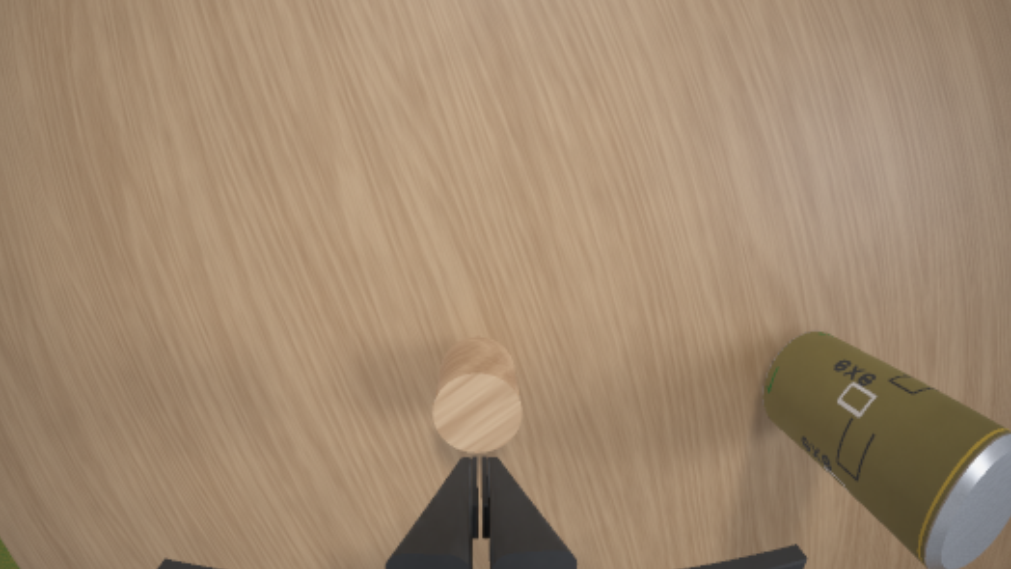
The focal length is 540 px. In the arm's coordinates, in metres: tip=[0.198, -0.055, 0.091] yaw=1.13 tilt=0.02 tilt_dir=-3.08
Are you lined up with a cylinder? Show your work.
Cylinder: pixel (477, 396)
Spot straight below the gripper: (479, 407)
Offset right in the picture ≈ 0.000 m
Offset up in the picture ≈ 0.005 m
Picture right, in the arm's axes = (cos(yaw), sin(yaw)) = (cos(1.13), sin(1.13)) = (0.427, 0.904)
Picture up, in the arm's axes = (-sin(yaw), cos(yaw)) = (-0.904, 0.427)
Move = offset right × picture right + offset up × picture up = 0.000 × (0.427, 0.904) + 0.005 × (-0.904, 0.427) = (-0.005, 0.002) m
New position = tip + move = (0.198, -0.055) + (-0.005, 0.002) = (0.193, -0.053) m
Distance to move = √((-0.005)² + 0.002²) = 0.005 m
Lined up (within 0.02 m)? 0.005 < 0.02, so yes
